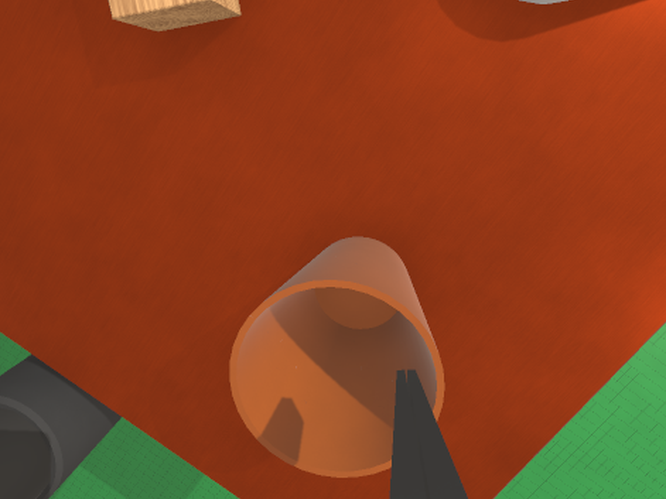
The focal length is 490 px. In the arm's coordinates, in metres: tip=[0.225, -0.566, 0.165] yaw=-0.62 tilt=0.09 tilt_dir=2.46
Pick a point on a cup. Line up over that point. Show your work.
Cup: pixel (334, 361)
Going straight down, the gripper lands at: (406, 295)
Gap right in the picture ≈ -0.041 m
Gap up in the picture ≈ -0.050 m
Picture right, in the arm's axes = (cos(yaw), sin(yaw)) = (cos(-0.62), sin(-0.62)) = (0.814, -0.581)
Picture up, in the arm's axes = (-sin(yaw), cos(yaw)) = (0.581, 0.814)
Move = gap right × picture right + gap up × picture up = -0.041 × (0.814, -0.581) + (-0.050) × (0.581, 0.814) = (-0.062, -0.017) m
Goal = tip + move = (0.225, -0.566) + (-0.062, -0.017) = (0.163, -0.583) m
Length of the move = √((-0.062)² + (-0.017)²) = 0.064 m
Lined up before the move (within 0.02 m)? 0.064 ≥ 0.02, so no
